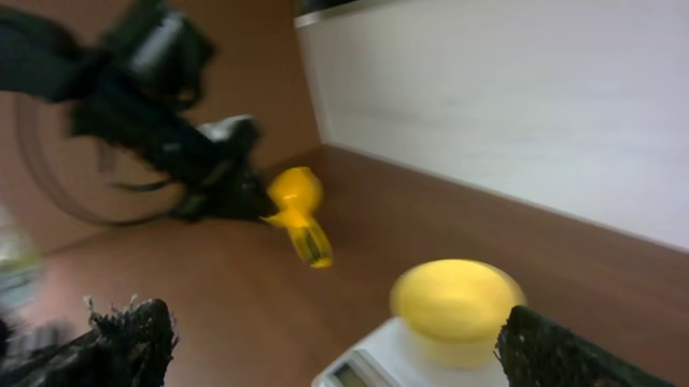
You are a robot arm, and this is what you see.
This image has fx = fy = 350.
- required lateral move for the scale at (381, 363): right
- TCP approach offset of the scale: 0.185 m
- vertical TCP jog to the scale in wrist frame: 0.242 m down
- sideways move to the yellow plastic scoop: 0.049 m left
